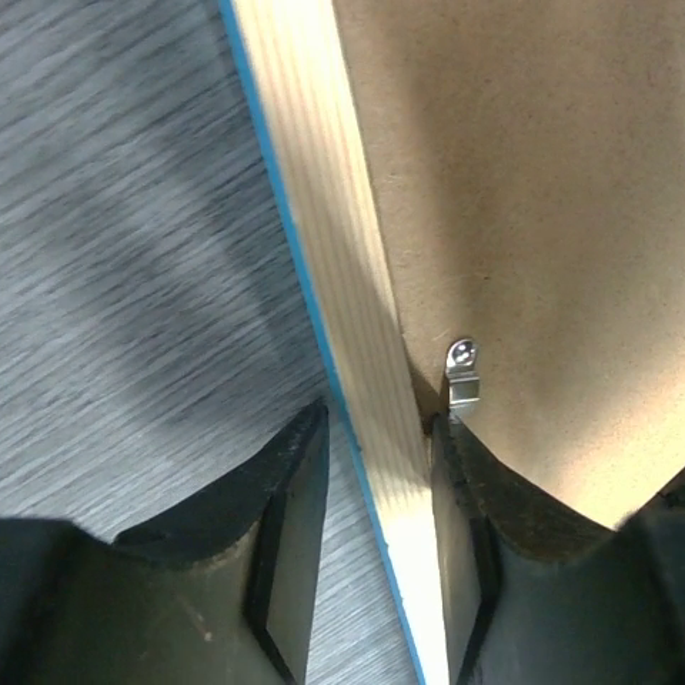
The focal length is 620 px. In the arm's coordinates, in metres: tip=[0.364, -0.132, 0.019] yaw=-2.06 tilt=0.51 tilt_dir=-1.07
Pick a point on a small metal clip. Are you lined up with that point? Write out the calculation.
Small metal clip: at (460, 357)
Spot straight below the gripper: (376, 420)
Gap right in the picture ~ 0.020 m
Gap up in the picture ~ 0.015 m
Picture right, in the arm's axes = (cos(yaw), sin(yaw)) = (cos(-2.06), sin(-2.06)) = (-0.470, -0.883)
Picture up, in the arm's axes = (-sin(yaw), cos(yaw)) = (0.883, -0.470)
Move = gap right * picture right + gap up * picture up = 0.020 * (-0.470, -0.883) + 0.015 * (0.883, -0.470) = (0.004, -0.025) m
New position = tip + move = (0.364, -0.132) + (0.004, -0.025) = (0.368, -0.157) m
Distance to move = sqrt(0.004**2 + (-0.025)**2) = 0.025 m
Lined up (within 0.02 m)? 0.025 >= 0.02, so no
